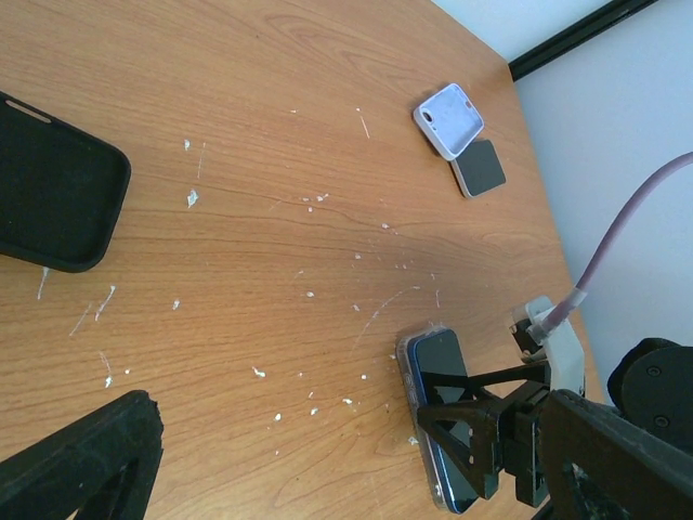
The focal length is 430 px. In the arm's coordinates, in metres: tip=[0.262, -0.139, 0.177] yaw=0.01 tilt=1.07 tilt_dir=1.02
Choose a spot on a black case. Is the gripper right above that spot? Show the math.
Black case: pixel (54, 190)
Spot straight below the gripper: (111, 430)
Offset right in the picture: about -0.052 m
Offset up in the picture: about 0.114 m
Picture right, in the arm's axes = (cos(yaw), sin(yaw)) = (cos(0.01), sin(0.01)) = (1.000, 0.010)
Picture up, in the arm's axes = (-sin(yaw), cos(yaw)) = (-0.010, 1.000)
Move = offset right * picture right + offset up * picture up = -0.052 * (1.000, 0.010) + 0.114 * (-0.010, 1.000) = (-0.053, 0.113) m
New position = tip + move = (0.262, -0.139) + (-0.053, 0.113) = (0.209, -0.026) m
Length of the move = sqrt((-0.053)^2 + 0.113^2) = 0.125 m
Lined up (within 0.02 m)? 0.125 >= 0.02, so no
